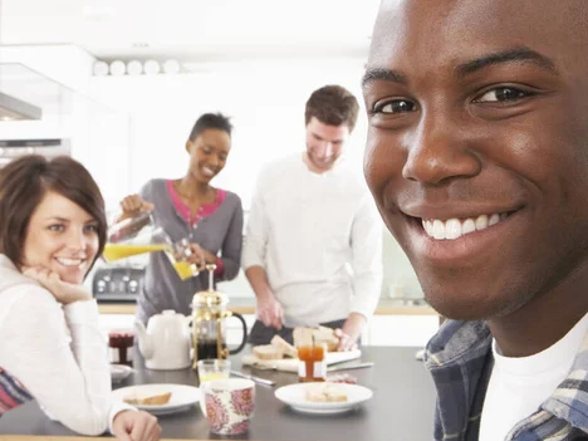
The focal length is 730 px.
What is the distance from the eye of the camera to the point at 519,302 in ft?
1.76

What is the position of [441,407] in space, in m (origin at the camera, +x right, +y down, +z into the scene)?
(0.16, 0.20, 0.79)

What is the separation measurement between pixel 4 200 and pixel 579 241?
1.34 m

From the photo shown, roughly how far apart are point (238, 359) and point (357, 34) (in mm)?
2927

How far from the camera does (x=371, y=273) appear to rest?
2433 millimetres

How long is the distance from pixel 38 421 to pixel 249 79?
3.56 metres

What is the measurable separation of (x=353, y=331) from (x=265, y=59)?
3104 millimetres

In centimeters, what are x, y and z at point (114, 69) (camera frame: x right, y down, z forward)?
(-119, -100, 482)

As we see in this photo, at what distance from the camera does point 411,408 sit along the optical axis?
149cm

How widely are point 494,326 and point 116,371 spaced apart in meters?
1.27

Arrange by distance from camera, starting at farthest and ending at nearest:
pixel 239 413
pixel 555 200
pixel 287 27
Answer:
pixel 287 27 → pixel 239 413 → pixel 555 200

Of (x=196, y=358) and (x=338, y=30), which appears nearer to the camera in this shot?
(x=196, y=358)

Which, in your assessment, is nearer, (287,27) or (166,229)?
(166,229)

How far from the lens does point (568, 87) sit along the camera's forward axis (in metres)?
0.50

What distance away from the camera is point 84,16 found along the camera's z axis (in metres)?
4.10

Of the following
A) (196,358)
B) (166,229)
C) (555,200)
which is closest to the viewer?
(555,200)

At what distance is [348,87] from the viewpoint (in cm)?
468

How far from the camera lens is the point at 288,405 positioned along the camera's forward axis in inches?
59.6

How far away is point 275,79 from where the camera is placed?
474 cm

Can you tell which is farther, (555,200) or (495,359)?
(495,359)

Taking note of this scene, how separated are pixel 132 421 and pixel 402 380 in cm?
73

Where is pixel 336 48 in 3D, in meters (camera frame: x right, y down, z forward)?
(0.28, -1.13, 4.75)

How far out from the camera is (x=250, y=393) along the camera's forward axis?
1324 mm
